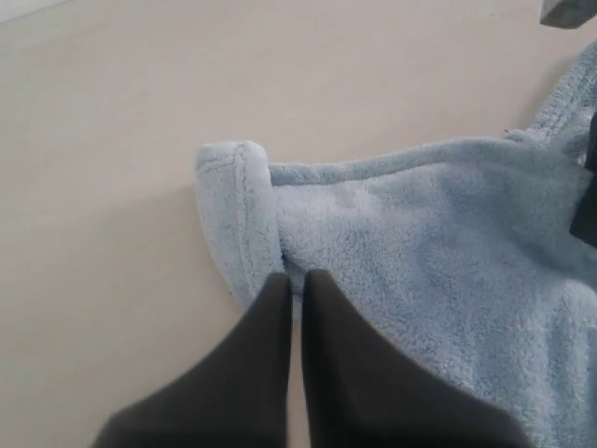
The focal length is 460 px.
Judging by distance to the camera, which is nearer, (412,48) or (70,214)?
(70,214)

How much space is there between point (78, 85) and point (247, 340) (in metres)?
0.40

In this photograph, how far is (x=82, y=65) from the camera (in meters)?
0.43

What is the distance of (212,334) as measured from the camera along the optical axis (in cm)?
29.3

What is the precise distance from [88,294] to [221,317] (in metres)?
0.09

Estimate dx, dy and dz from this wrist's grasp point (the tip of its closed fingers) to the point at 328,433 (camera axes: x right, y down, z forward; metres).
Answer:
(0.003, 0.001, -0.053)

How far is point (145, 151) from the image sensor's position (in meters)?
0.37

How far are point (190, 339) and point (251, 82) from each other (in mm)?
229

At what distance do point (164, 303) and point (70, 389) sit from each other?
0.07 metres

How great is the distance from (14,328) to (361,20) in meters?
0.39

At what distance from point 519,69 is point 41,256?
414mm

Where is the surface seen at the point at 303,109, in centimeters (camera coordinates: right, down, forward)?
(0.6, -8.0, 39.4)

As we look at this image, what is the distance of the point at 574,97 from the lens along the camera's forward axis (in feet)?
1.26

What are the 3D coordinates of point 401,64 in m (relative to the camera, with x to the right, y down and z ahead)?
(0.095, -0.125, 0.416)

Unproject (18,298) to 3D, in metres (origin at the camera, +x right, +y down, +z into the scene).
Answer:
(-0.186, 0.064, 0.311)

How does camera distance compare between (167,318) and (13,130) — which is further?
(13,130)

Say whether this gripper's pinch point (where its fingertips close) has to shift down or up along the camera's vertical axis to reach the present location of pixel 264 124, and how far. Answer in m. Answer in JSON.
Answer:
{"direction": "up", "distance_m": 0.098}

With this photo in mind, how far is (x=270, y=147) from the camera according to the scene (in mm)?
374

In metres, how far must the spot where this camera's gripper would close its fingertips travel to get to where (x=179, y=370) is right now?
0.19

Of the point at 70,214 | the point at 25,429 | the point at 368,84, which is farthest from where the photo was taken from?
the point at 368,84

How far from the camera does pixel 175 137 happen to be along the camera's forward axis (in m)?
0.38

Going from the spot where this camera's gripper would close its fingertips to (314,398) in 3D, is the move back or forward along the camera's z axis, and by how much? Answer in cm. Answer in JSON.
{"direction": "back", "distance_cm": 2.6}

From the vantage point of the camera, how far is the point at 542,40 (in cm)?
42.6

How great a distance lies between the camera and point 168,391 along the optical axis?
63 mm

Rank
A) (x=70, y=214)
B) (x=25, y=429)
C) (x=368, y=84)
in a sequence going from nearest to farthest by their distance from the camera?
(x=25, y=429) → (x=70, y=214) → (x=368, y=84)

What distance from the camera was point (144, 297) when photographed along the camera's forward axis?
0.31 m

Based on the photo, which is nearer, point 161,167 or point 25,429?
point 25,429
